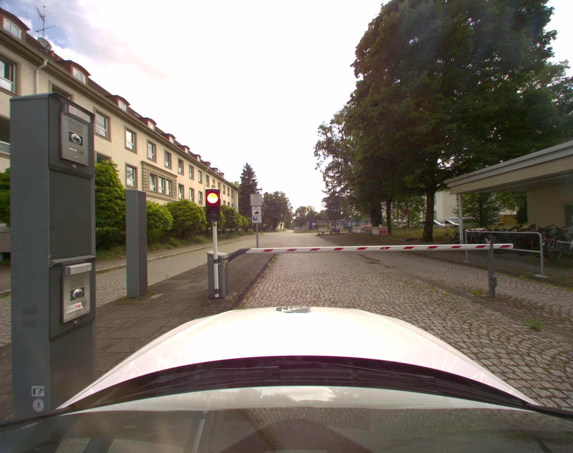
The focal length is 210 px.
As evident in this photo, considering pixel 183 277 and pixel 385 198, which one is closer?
pixel 183 277

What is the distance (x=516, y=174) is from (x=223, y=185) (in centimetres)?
4554

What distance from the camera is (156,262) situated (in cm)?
1175

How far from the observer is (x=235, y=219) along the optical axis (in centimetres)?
3263

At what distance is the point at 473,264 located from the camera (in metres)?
7.59

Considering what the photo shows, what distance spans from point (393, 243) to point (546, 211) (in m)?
7.87

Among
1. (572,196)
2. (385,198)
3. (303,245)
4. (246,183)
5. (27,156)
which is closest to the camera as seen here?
(27,156)

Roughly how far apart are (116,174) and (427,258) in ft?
54.2

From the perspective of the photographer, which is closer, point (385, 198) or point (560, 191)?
point (560, 191)

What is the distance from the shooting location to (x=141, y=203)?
14956 mm

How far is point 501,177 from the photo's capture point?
355 inches

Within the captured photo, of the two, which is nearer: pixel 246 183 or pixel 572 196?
pixel 572 196

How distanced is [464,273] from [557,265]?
281 cm

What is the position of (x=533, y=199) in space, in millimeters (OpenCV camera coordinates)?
(13001, -1374, 11493)

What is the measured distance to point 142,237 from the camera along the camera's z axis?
18568 millimetres

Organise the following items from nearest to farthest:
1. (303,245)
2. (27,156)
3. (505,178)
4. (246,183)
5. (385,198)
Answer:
1. (27,156)
2. (505,178)
3. (303,245)
4. (385,198)
5. (246,183)

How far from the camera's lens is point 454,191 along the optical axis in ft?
38.4

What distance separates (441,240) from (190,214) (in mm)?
21728

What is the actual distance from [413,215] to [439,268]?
36.7 metres

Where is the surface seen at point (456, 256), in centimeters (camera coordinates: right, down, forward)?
(728, 134, 939)

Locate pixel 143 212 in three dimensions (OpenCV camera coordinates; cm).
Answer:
(-999, -84, 1453)

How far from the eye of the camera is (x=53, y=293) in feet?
19.7

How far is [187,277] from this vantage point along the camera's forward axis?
246 inches
